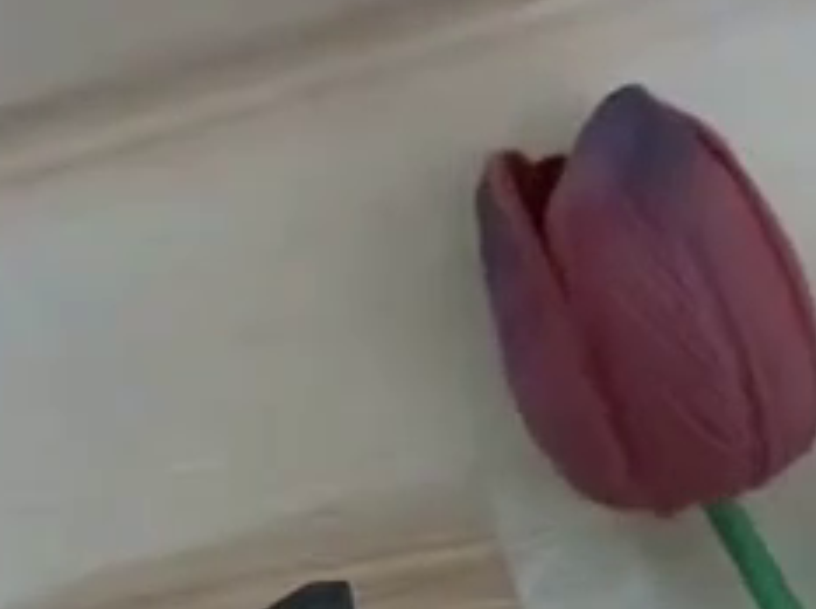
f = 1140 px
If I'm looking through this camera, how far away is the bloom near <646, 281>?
0.116m
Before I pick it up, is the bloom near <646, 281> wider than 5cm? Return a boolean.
False
